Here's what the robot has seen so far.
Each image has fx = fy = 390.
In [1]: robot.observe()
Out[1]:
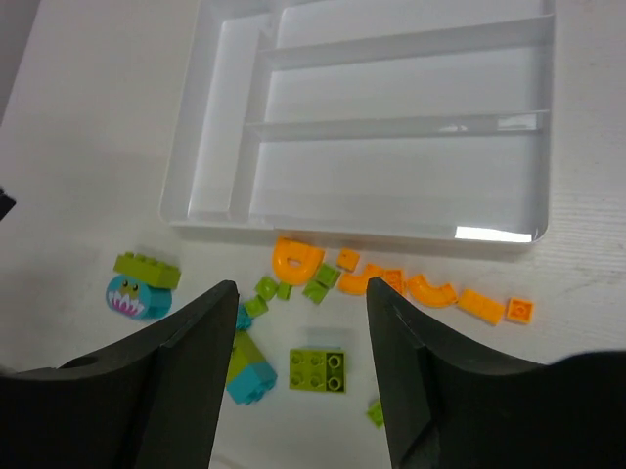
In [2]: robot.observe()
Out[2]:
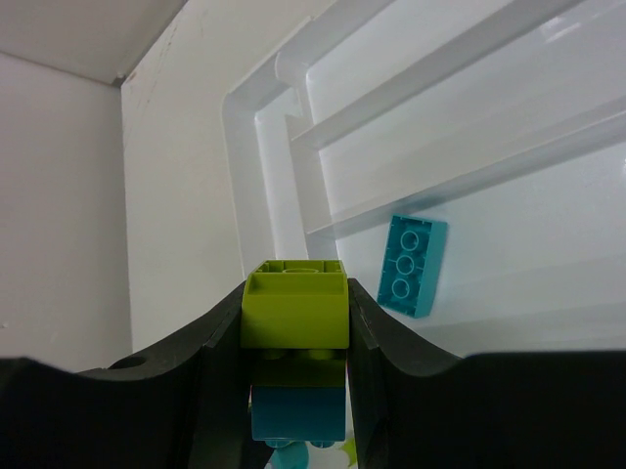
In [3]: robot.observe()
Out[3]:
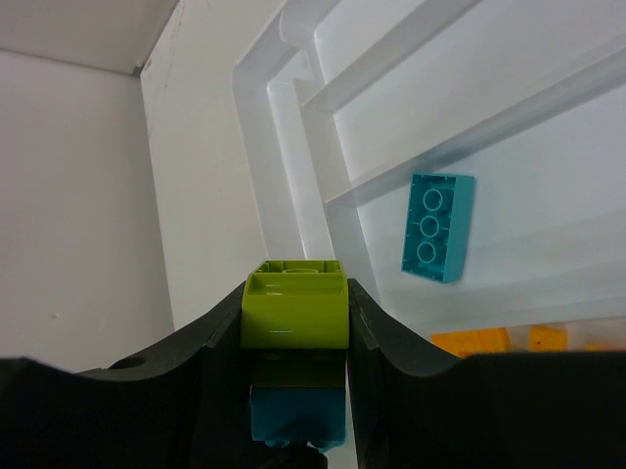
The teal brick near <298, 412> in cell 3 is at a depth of 13 cm.
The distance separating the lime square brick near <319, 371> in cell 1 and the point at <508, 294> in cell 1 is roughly 16 cm.
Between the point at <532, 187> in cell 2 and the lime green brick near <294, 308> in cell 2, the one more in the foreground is the lime green brick near <294, 308> in cell 2.
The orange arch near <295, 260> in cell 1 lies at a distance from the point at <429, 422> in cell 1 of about 30 cm.
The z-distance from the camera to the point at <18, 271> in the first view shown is 52 cm.
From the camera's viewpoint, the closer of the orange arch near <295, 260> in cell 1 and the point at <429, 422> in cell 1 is the point at <429, 422> in cell 1.
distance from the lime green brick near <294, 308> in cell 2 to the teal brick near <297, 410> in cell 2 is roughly 4 cm
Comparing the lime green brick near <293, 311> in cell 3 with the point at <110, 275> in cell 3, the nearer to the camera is the lime green brick near <293, 311> in cell 3.
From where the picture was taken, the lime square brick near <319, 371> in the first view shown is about 30 cm away.
